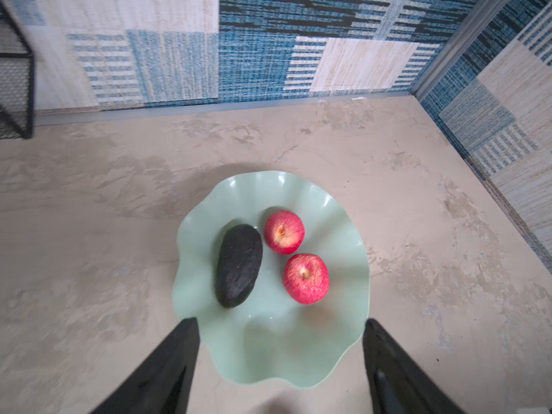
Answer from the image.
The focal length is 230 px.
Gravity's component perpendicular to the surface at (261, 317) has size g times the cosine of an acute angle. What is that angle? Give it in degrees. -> 4°
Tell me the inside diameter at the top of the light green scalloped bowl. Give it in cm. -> 21.0 cm
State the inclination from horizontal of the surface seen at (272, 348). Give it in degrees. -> 56°
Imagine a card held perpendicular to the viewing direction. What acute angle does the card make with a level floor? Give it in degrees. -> 31°
